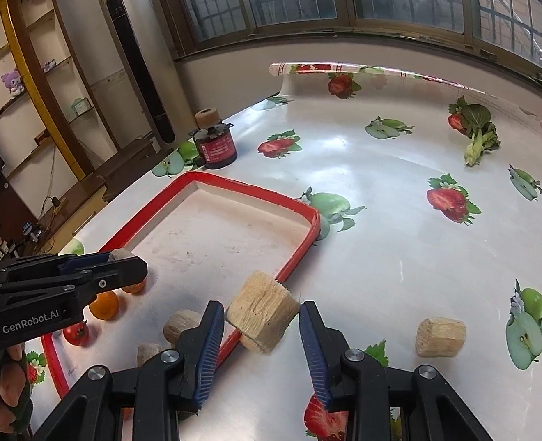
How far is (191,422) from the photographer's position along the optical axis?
141 millimetres

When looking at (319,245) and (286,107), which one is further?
(286,107)

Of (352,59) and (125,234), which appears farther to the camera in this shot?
(352,59)

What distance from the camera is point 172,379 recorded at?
0.060 meters

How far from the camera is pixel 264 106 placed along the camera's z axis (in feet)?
1.708

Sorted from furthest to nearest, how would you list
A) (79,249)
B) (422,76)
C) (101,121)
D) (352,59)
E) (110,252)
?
(101,121) → (352,59) → (422,76) → (79,249) → (110,252)

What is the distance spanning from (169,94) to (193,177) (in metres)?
1.739

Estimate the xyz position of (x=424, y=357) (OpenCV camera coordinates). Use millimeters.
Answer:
(118, 99, 144)

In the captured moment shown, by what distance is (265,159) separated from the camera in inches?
14.79

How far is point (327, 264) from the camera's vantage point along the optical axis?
0.225m

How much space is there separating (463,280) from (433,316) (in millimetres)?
53

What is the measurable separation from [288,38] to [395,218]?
136.3 centimetres

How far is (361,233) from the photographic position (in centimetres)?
24.3

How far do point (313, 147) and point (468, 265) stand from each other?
272mm

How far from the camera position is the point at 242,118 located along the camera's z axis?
492 mm

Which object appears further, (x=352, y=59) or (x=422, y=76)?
(x=352, y=59)

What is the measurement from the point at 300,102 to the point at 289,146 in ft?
0.649

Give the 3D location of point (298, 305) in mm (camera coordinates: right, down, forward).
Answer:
(15, 44, 128)

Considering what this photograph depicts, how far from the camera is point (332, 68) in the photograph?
1.373 feet

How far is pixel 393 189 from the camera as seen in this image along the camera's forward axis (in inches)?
11.02

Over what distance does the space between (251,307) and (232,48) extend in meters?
1.761

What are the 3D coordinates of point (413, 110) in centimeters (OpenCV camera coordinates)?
(28.5, -22.6, 41.5)

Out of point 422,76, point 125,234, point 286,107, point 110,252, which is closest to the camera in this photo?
point 110,252
